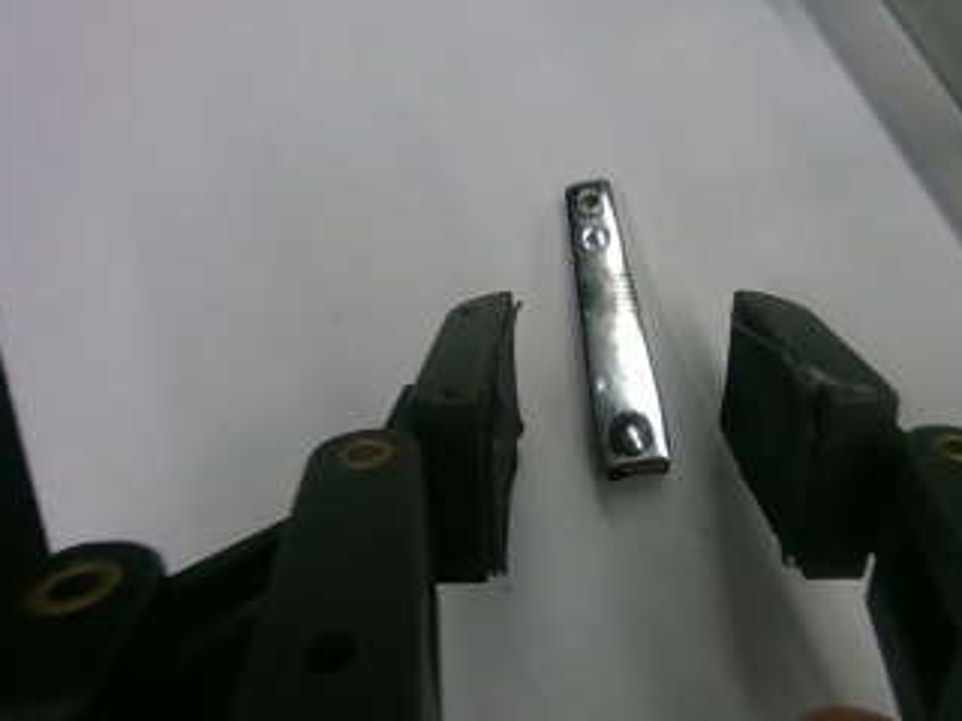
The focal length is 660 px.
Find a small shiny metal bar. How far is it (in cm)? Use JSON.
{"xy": [632, 443], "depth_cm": 11.0}
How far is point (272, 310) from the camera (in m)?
0.131
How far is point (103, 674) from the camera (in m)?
0.049
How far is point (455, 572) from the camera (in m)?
0.078
